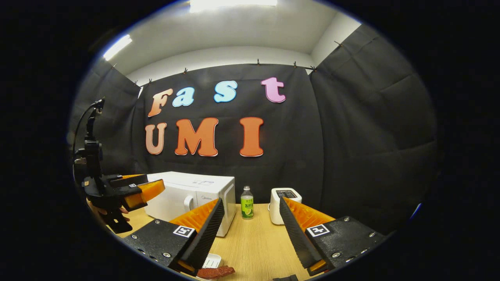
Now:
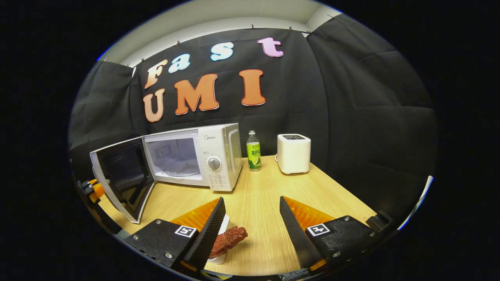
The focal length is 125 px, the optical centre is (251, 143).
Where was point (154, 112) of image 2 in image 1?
[154, 145]
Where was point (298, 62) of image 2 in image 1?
[298, 109]
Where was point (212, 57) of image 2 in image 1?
[216, 97]
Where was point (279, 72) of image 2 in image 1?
[279, 119]
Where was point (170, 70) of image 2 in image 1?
[174, 103]
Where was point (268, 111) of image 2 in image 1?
[265, 162]
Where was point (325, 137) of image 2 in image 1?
[319, 185]
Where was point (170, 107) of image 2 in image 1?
[170, 144]
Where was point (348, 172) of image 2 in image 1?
[339, 216]
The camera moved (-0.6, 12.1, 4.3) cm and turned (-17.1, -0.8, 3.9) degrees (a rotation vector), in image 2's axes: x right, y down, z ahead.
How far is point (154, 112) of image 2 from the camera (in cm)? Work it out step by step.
In image 1: (154, 145)
Lens distortion: too large to triangulate
Estimated depth ≈ 76.9 cm
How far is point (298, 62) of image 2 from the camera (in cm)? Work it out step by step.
In image 1: (298, 109)
Lens distortion: too large to triangulate
Estimated depth ≈ 67.9 cm
